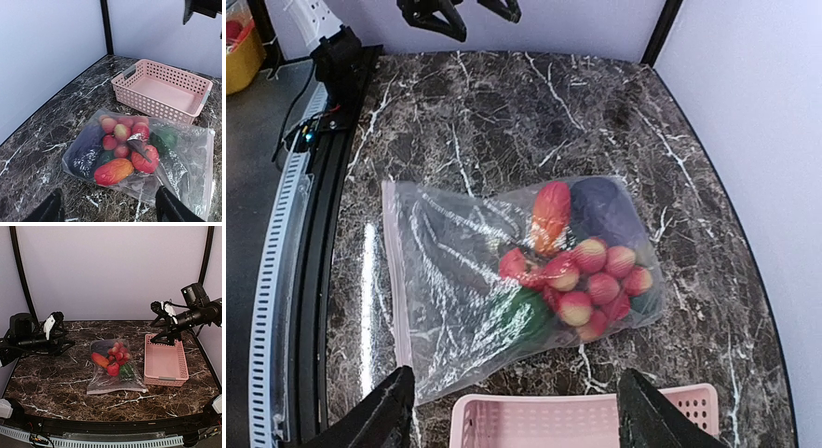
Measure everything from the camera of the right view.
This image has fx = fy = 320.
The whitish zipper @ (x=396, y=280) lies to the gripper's left.
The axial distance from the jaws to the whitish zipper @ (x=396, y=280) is 26.3 cm.
